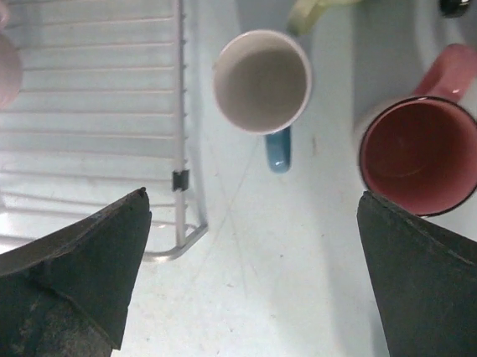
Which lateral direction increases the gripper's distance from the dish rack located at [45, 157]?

right

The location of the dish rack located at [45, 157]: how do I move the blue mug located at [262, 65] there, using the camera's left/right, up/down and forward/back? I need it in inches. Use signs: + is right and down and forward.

-11.0, 3.6, 4.3

